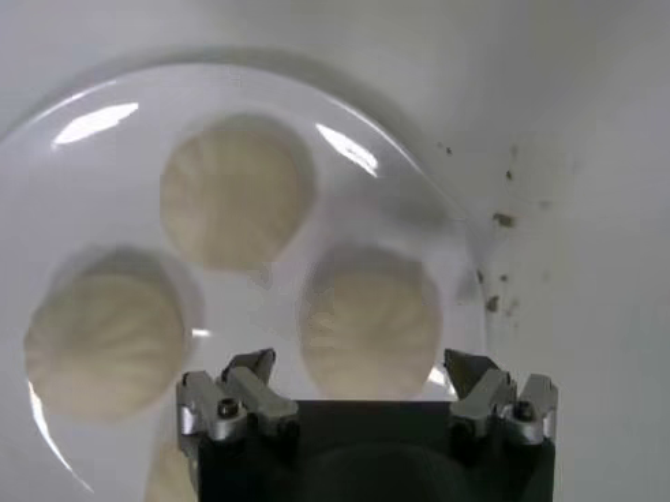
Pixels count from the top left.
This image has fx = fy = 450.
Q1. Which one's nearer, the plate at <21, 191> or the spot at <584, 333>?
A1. plate at <21, 191>

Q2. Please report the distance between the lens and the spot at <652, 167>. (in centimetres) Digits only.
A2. 28.4

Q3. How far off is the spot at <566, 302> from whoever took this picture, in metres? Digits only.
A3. 0.280

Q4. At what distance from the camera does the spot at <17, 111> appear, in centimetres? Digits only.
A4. 24.7

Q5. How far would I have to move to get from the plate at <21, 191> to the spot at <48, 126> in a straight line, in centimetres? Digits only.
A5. 3.8

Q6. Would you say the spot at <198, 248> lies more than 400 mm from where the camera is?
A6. no

